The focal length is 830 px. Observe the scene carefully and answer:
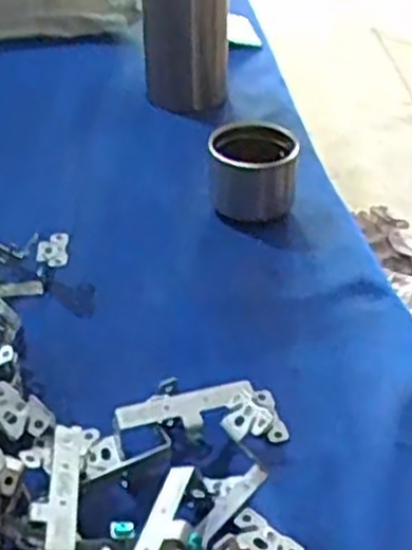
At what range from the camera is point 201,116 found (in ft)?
2.37

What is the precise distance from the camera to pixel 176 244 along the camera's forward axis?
56.7cm

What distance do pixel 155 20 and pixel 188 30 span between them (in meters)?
0.03

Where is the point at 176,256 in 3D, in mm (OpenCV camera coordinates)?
(-19, -12, 557)

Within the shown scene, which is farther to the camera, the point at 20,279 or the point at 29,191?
the point at 29,191

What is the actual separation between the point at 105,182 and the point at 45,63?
236mm

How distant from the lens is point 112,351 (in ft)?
1.59

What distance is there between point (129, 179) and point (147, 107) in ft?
0.41

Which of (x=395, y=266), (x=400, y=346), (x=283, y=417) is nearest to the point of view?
(x=283, y=417)

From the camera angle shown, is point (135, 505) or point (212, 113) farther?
point (212, 113)

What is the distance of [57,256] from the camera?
508mm

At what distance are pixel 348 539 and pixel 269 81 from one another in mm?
494

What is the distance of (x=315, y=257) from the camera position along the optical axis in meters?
0.56

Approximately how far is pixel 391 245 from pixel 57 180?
1259 mm

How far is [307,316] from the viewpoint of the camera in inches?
20.33

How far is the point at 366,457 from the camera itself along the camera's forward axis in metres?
0.43

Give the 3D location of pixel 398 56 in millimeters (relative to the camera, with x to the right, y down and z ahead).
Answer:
(612, -692, 2606)

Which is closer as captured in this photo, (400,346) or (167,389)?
(167,389)

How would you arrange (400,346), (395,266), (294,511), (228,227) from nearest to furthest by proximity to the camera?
(294,511), (400,346), (228,227), (395,266)

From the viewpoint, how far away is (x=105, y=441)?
0.43 m

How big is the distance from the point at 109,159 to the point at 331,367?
0.27 metres

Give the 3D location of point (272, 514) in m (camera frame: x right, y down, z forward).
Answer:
(0.031, 0.113, 0.397)

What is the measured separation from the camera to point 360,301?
523mm
